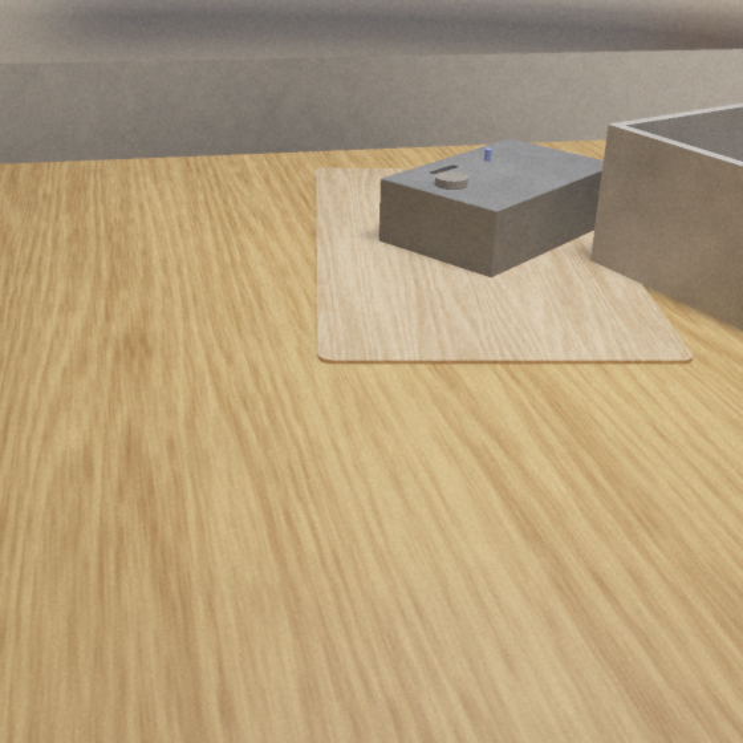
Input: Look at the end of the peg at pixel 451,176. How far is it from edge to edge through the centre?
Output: 2.3 cm
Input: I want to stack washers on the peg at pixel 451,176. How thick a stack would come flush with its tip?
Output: 0.6 cm
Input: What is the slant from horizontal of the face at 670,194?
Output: 90°
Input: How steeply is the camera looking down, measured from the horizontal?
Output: 27°
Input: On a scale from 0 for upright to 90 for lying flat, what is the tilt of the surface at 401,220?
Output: 0°
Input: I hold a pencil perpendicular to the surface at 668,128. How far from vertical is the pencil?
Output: 90°
